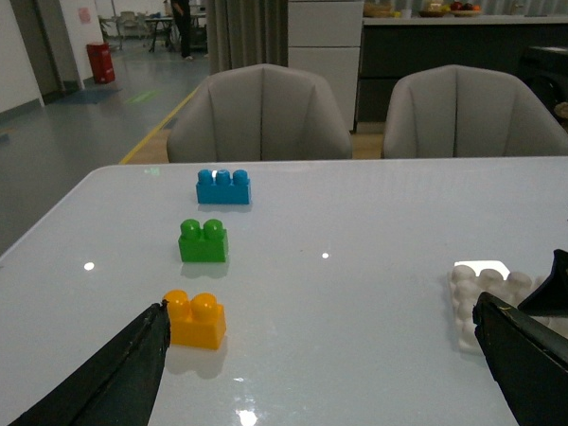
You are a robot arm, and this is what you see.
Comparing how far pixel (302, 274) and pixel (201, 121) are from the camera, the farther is pixel (201, 121).
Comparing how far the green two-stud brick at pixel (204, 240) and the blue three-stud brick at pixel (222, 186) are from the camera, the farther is the blue three-stud brick.
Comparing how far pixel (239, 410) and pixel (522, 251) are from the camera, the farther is pixel (522, 251).
